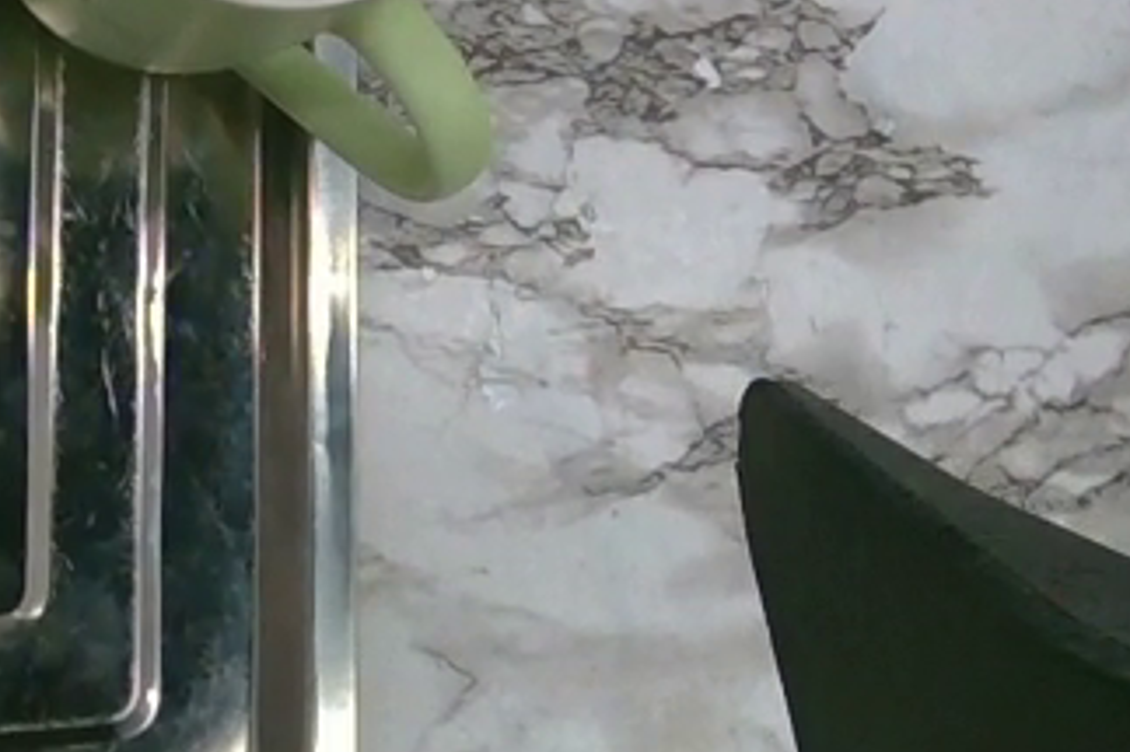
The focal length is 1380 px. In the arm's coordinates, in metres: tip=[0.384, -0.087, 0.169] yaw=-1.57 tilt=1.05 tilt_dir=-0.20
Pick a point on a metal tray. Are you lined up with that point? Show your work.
Metal tray: pixel (274, 536)
Where the gripper would land, going straight down: (123, 421)
Gap right in the image ≈ 0.033 m
Gap up in the image ≈ -0.025 m
Image right, in the arm's axes = (cos(yaw), sin(yaw)) = (cos(-1.57), sin(-1.57)) = (0.001, -1.000)
Image up, in the arm's axes = (-sin(yaw), cos(yaw)) = (1.000, 0.001)
Move = gap right * image right + gap up * image up = 0.033 * (0.001, -1.000) + (-0.025) * (1.000, 0.001) = (-0.025, -0.033) m
Target = tip + move = (0.384, -0.087) + (-0.025, -0.033) = (0.359, -0.120) m
Distance to move = sqrt((-0.025)^2 + (-0.033)^2) = 0.041 m
Lined up (within 0.02 m)? 0.041 >= 0.02, so no
